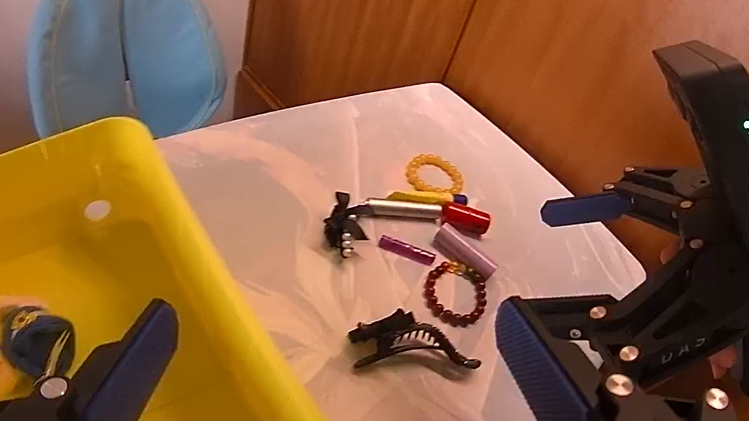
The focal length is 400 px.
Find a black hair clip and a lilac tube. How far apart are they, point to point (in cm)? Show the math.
Black hair clip: at (340, 225), depth ≈ 37.2 cm
Lilac tube: at (449, 240), depth ≈ 40.2 cm
Difference in the image plane ≈ 11.5 cm
Depth difference = 40.2 − 37.2 = 3.0 cm
Distance = √(difference in the image plane² + depth difference²) = √(11.5² + 3.0²) = 11.9 cm
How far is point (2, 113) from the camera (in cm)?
85.6
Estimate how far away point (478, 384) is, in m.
0.307
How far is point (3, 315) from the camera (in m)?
0.219
